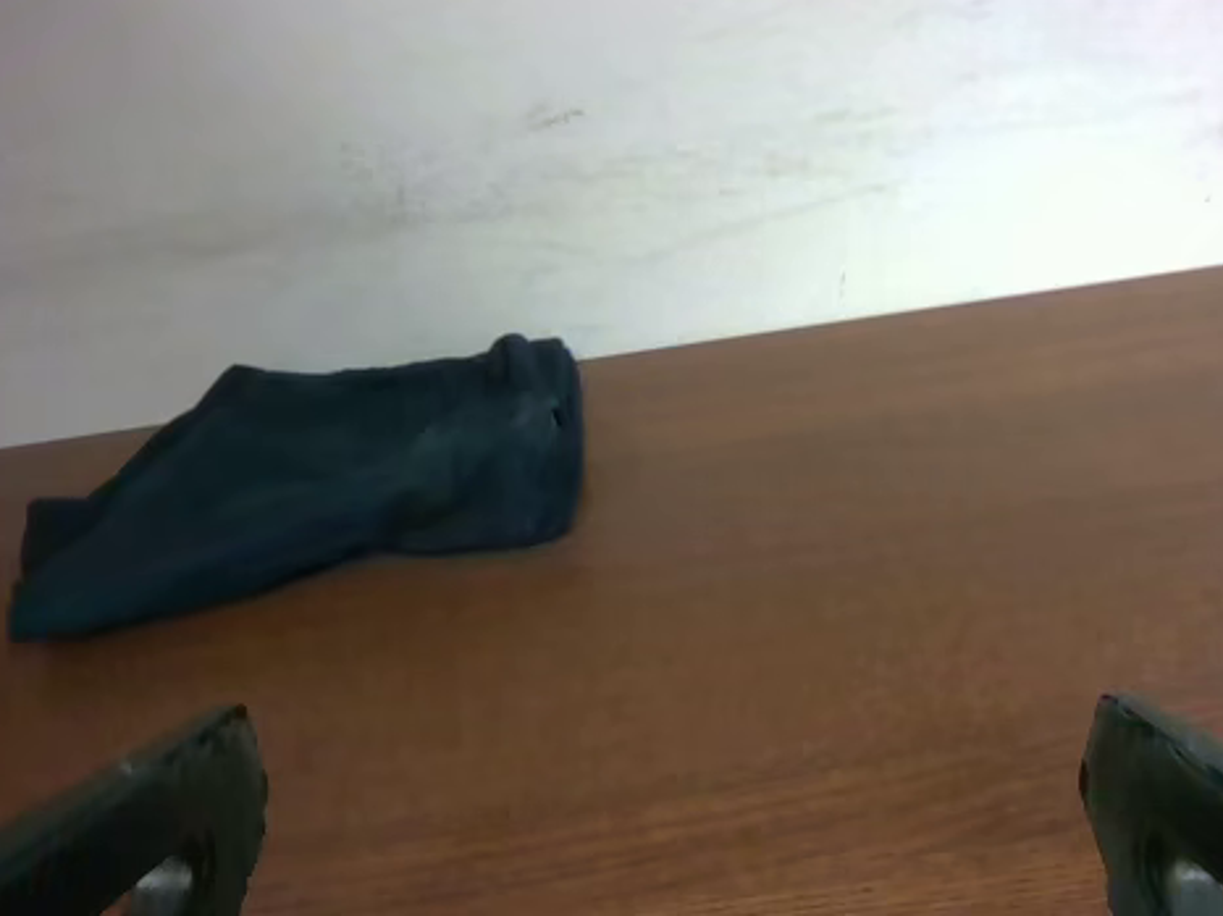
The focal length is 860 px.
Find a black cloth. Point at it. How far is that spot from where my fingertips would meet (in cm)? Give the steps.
Where the fingertips would meet: pixel (672, 747), depth ≈ 9.5 cm
Black cloth: pixel (313, 471), depth ≈ 48.5 cm
Ahead = object depth − fingertip depth = 48.5 − 9.5 = 39.0 cm
Right of the fingertips ≈ -20.8 cm
Down from the fingertips ≈ -1.9 cm
Distance = √(ahead² + right² + down²) = √(39.0² + (-20.8)² + (-1.9)²) = 44.2 cm
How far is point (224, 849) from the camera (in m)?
0.087
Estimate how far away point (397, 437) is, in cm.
50.8
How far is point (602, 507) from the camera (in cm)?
46.1
